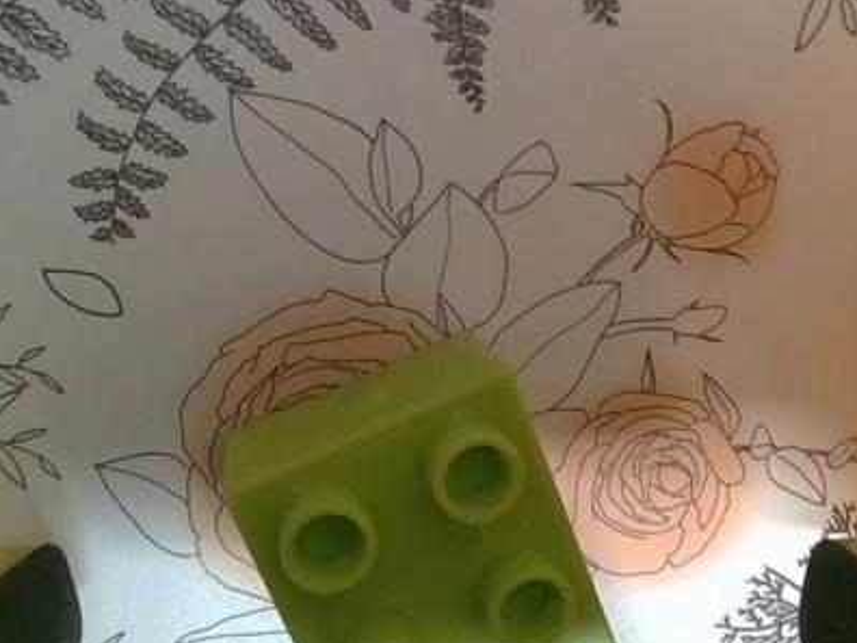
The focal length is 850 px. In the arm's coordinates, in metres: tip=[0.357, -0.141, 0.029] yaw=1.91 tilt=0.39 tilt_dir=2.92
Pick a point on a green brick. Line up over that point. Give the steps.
Green brick: pixel (444, 618)
Going straight down, the gripper lands at: (437, 582)
Error right in the image ≈ 0.000 m
Error up in the image ≈ -0.001 m
Image right, in the arm's axes = (cos(yaw), sin(yaw)) = (cos(1.91), sin(1.91)) = (-0.333, 0.943)
Image up, in the arm's axes = (-sin(yaw), cos(yaw)) = (-0.943, -0.333)
Move = error right × image right + error up × image up = 0.000 × (-0.333, 0.943) + (-0.001) × (-0.943, -0.333) = (0.001, 0.000) m
Goal = tip + move = (0.357, -0.141) + (0.001, 0.000) = (0.358, -0.141) m
Length of the move = √(0.001² + 0.000²) = 0.001 m
Lined up to begin with (within 0.02 m)? 0.001 < 0.02, so yes
